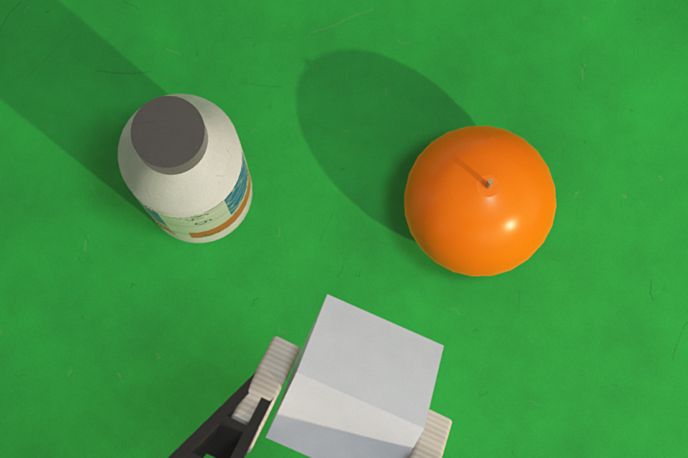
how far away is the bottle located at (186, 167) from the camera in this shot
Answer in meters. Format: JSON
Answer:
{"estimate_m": 0.495}
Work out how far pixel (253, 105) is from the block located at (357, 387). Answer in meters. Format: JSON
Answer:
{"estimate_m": 0.282}
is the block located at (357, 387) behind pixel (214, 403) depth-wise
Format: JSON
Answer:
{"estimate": false}
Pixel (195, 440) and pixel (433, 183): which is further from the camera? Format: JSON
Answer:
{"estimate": "pixel (433, 183)"}
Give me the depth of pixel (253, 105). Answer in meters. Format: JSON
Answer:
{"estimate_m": 0.612}
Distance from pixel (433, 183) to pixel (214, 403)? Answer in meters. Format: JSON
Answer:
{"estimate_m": 0.152}
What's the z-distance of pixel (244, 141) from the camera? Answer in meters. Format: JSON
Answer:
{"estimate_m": 0.609}
